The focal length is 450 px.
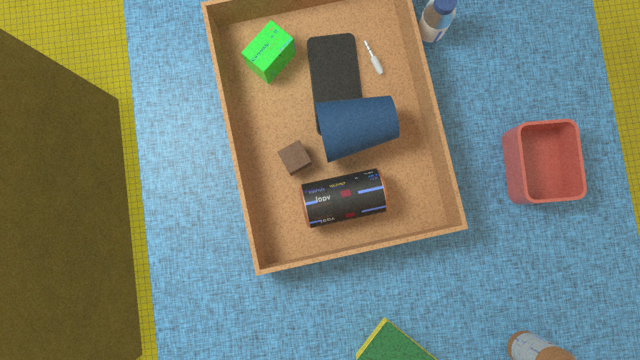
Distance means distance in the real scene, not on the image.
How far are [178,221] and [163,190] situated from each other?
54mm

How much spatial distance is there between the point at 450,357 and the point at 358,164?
323mm

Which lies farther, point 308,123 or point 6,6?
point 6,6

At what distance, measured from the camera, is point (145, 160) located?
0.706m

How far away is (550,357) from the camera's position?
1.884 feet

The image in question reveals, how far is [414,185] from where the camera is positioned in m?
0.699

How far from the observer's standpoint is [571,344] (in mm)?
680

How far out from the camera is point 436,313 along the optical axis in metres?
0.684

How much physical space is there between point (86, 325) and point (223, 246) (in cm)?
55.5

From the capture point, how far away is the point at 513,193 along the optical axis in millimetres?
682

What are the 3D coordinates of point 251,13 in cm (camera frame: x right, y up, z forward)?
(-10.8, 26.1, 70.2)

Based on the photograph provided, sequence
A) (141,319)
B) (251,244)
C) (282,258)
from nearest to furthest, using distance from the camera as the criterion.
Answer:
(251,244) < (282,258) < (141,319)

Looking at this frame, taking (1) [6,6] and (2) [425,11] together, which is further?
(1) [6,6]

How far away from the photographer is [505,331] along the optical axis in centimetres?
68.2

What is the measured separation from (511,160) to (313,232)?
32.0cm

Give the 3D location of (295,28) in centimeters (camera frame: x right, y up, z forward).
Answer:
(-4.0, 24.4, 72.2)

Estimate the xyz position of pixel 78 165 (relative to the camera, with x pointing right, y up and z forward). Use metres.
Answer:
(-0.583, 0.035, 1.085)

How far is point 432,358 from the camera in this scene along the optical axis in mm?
646

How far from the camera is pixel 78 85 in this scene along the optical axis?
1.137 meters

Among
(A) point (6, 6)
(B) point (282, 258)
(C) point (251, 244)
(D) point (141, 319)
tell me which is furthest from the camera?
(A) point (6, 6)

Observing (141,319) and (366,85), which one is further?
(141,319)

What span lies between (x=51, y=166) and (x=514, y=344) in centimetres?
96.0

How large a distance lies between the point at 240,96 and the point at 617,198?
612mm
